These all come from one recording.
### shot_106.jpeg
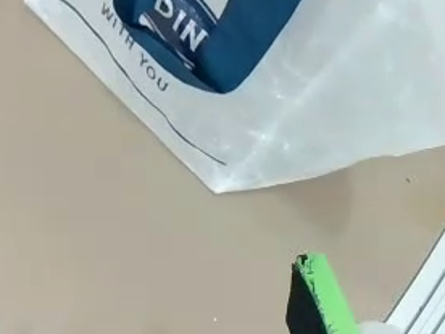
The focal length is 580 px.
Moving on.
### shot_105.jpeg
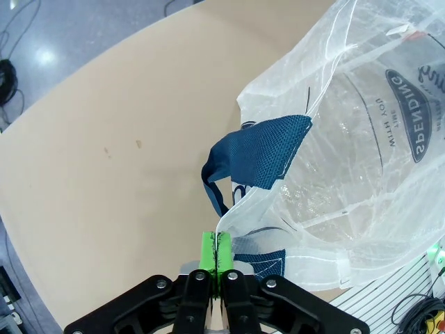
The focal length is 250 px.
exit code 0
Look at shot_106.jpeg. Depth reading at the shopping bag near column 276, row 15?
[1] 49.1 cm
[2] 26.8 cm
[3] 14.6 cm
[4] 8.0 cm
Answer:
2
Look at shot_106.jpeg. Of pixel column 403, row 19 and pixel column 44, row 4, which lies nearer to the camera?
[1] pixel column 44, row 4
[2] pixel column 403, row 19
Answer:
2
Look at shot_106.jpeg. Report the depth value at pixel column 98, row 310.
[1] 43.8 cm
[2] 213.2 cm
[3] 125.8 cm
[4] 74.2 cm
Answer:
1
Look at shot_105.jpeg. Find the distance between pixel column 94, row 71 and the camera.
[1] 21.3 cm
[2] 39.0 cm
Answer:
2
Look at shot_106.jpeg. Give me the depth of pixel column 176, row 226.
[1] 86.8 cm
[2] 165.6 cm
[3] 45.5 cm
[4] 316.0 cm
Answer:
3
